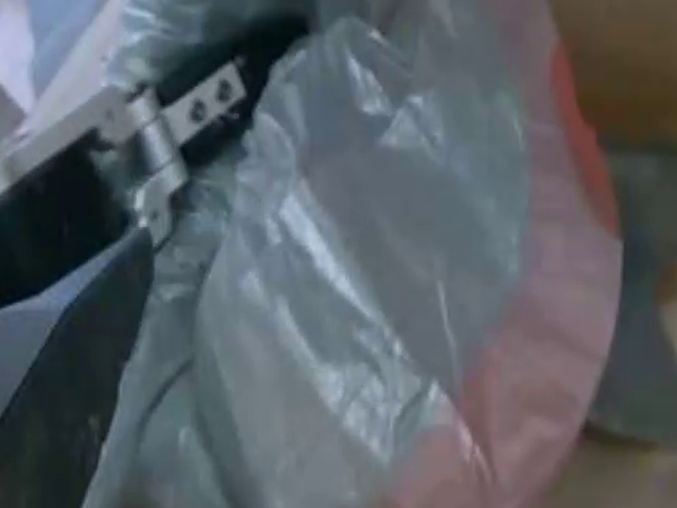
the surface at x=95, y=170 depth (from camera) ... 19.3 centimetres.
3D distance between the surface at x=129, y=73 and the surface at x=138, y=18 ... 1.3 centimetres.
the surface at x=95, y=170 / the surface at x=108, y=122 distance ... 1.1 centimetres.
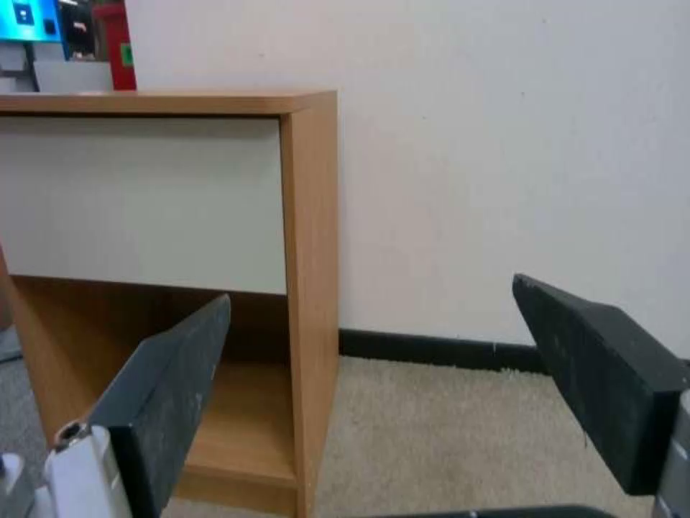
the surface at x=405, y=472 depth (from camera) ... 62.3 centimetres.
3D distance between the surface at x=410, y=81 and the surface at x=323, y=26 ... 18.2 centimetres.
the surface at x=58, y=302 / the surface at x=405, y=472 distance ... 59.1 centimetres.
